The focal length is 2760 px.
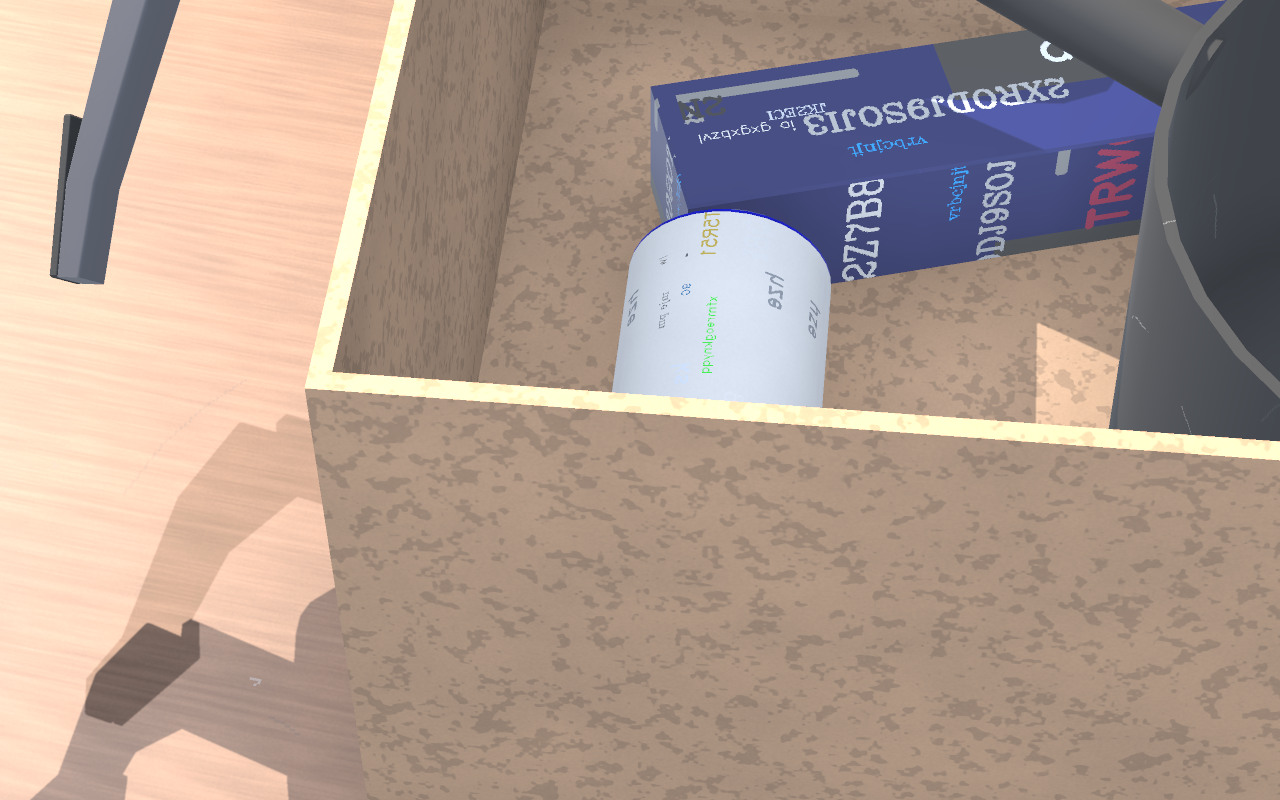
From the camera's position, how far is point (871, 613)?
554 millimetres

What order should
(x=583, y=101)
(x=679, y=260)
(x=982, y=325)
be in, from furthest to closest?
(x=583, y=101)
(x=982, y=325)
(x=679, y=260)

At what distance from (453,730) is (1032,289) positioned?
0.777ft

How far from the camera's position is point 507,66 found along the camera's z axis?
0.750m

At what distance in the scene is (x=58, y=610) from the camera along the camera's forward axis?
69.3cm

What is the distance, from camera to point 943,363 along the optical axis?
0.739m

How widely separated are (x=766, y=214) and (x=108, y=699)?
0.694 ft

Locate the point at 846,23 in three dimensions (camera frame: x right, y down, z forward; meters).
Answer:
(0.062, -0.113, 0.825)

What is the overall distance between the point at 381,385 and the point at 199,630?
0.629 feet

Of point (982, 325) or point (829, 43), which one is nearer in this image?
point (982, 325)

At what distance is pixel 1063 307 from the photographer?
2.467 ft

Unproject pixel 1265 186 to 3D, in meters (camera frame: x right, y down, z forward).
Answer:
(0.165, -0.056, 0.730)

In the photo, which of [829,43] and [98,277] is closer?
[98,277]

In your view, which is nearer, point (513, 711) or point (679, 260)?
point (513, 711)

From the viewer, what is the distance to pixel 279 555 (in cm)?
70.3

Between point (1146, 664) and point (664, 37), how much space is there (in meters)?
0.323

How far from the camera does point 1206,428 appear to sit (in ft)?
2.019

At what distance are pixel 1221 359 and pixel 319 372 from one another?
20.1cm

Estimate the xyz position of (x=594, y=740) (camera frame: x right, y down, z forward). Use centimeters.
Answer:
(-1.0, 7.4, 60.0)

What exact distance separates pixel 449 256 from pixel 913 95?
0.154 metres

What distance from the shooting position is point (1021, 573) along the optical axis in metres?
0.539

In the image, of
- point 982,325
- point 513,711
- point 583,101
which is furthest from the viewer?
point 583,101

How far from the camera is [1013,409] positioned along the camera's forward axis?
729 millimetres
